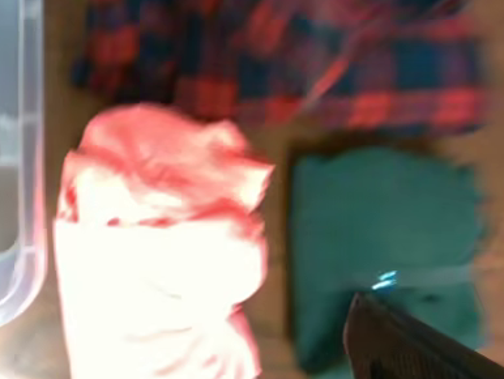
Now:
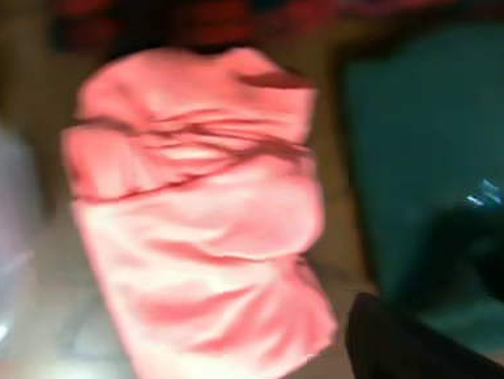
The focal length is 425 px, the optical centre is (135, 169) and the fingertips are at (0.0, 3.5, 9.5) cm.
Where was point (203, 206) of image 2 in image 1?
[167, 246]
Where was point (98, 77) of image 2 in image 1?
[106, 117]
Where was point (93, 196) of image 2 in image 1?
[79, 218]
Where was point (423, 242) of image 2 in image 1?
[336, 310]
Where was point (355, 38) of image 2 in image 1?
[308, 140]
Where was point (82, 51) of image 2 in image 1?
[97, 92]
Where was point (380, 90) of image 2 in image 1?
[322, 184]
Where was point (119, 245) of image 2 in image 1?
[89, 266]
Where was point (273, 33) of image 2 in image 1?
[251, 118]
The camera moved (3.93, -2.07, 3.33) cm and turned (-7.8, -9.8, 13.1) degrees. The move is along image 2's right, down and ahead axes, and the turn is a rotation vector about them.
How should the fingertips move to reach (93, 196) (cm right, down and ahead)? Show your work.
Same point in image 1: (79, 218)
Lens distortion: small
Without the rotation = (79, 218) rotated by (7.8, 9.8, -13.1) degrees = (157, 163)
Parallax in x = 157 − 93 = 64 px
Pixels from centre = 157 − 135 = 22 px
Depth = (focal length × move right − pixels from centre × move ahead) ÷ parallax = (425 × 3.93 − 22 × 3.33) ÷ 64 = (1670.25 − 73.26) ÷ 64 = 1596.99 ÷ 64 = 25.0 cm
Right of the camera = (x − centre x) × depth ÷ focal length = (93 − 135) × 25.0 ÷ 425 = -2.5 cm
Down from the camera = (y − centre y) × depth ÷ focal length = (196 − 169) × 25.0 ÷ 425 = 1.6 cm
From the fingertips = (right, down, depth) − fingertips = (-2.5, 1.6, 25.0) − (0.0, 3.5, 9.5) = (-2.5, -1.9, 15.5) cm
Would the fingertips close on that exact spot? no
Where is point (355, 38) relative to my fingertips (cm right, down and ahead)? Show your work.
Same point in image 1: (308, 140)
Lens distortion: small
Without the rotation = (308, 140) rotated by (7.8, 9.8, -13.1) degrees = (386, 24)
Parallax in x = 386 − 355 = 31 px
Pixels from centre = 386 − 135 = 251 px
Depth = (focal length × move right − pixels from centre × move ahead) ÷ parallax = (425 × 3.93 − 251 × 3.33) ÷ 31 = (1670.25 − 835.83) ÷ 31 = 834.42 ÷ 31 = 26.9 cm
Right of the camera = (x − centre x) × depth ÷ focal length = (355 − 135) × 26.9 ÷ 425 = 13.9 cm
Down from the camera = (y − centre y) × depth ÷ focal length = (38 − 169) × 26.9 ÷ 425 = -8.3 cm
From the fingertips = (right, down, depth) − fingertips = (13.9, -8.3, 26.9) − (0.0, 3.5, 9.5) = (13.9, -11.8, 17.4) cm
Would the fingertips close on that exact spot? no
